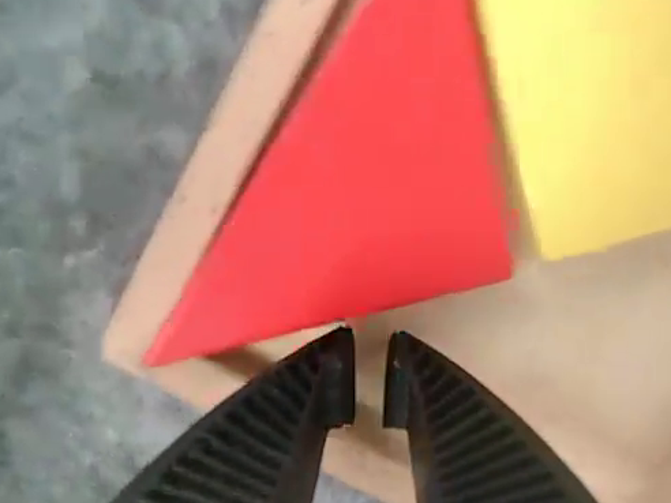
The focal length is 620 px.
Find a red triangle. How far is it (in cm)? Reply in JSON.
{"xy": [368, 210], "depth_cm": 11.1}
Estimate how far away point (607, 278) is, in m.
0.120
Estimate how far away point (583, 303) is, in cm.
12.2
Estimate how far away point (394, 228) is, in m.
0.112
